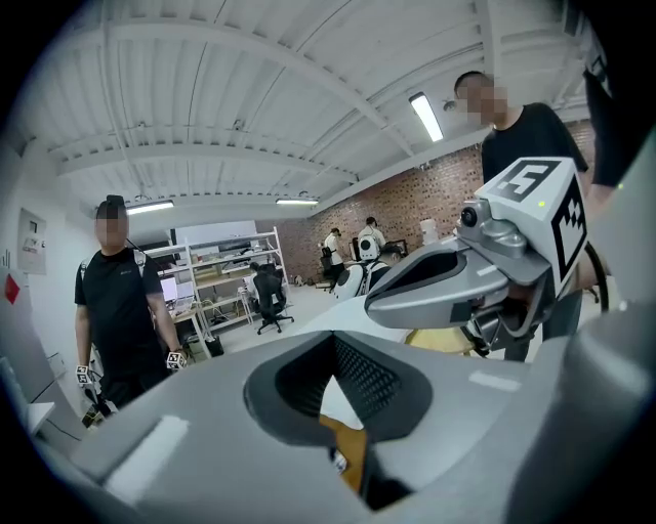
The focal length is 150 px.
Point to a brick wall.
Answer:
[410, 204]

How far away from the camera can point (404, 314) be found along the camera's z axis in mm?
105

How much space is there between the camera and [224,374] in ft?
0.173

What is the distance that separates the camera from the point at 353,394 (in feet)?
0.266

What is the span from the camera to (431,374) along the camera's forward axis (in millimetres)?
51
